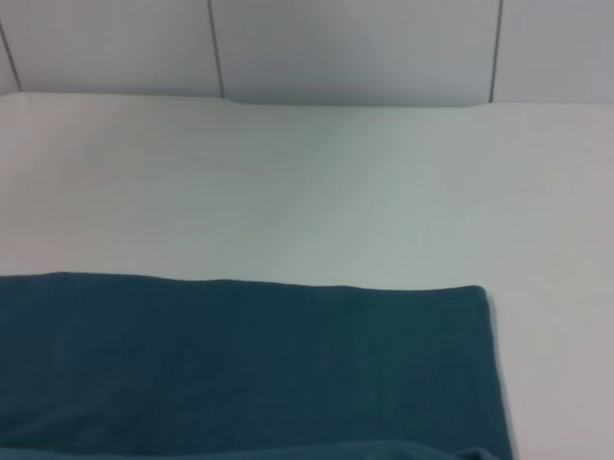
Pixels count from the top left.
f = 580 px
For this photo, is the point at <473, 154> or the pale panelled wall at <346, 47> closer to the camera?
The point at <473, 154>.

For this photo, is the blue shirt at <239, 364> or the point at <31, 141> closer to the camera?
The blue shirt at <239, 364>.

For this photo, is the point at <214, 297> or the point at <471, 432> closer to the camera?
The point at <471, 432>.

